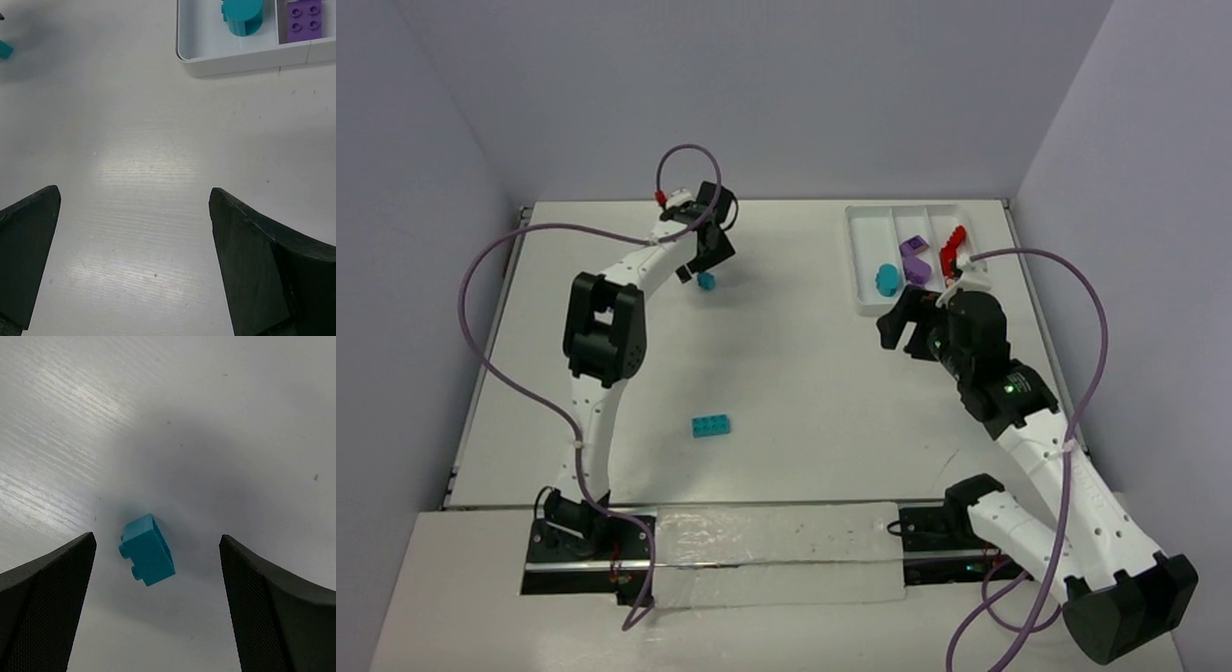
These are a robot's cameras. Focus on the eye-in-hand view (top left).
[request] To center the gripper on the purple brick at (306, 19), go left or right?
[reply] right
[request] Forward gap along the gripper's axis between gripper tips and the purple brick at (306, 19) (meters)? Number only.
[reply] 0.224
